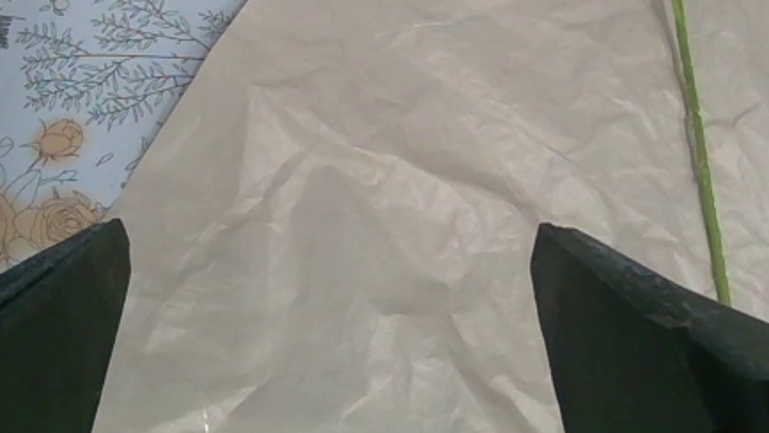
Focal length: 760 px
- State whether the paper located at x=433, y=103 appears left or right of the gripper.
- right
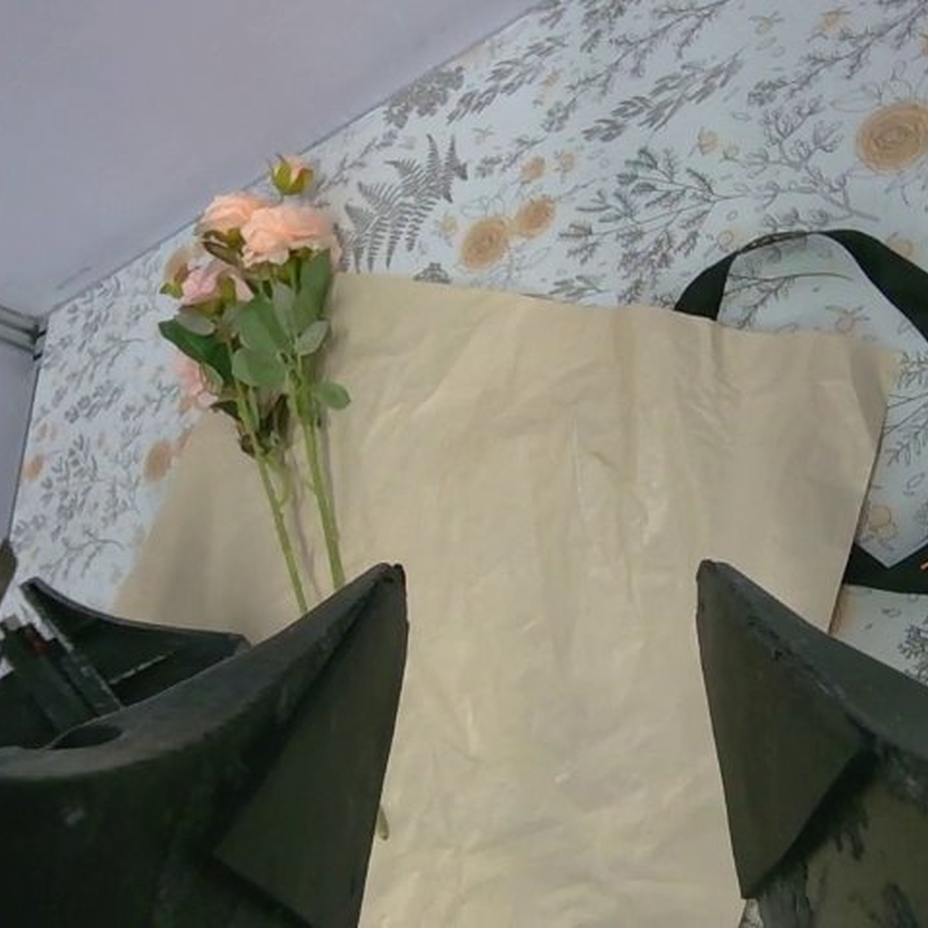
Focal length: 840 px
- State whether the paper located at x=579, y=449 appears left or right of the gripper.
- right
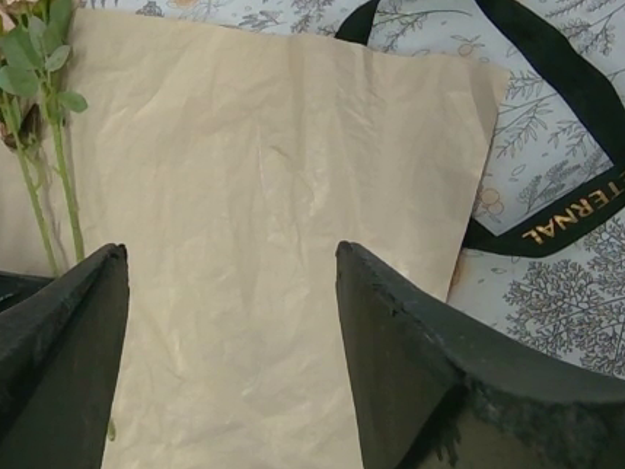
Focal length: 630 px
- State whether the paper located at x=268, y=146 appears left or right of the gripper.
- right
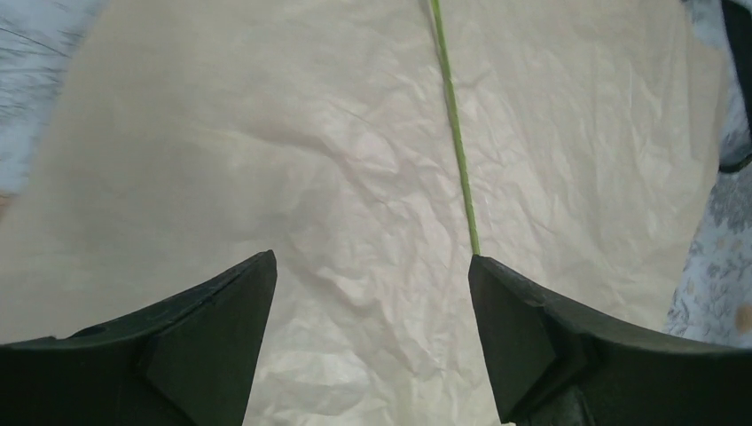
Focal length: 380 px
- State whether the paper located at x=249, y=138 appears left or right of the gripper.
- left
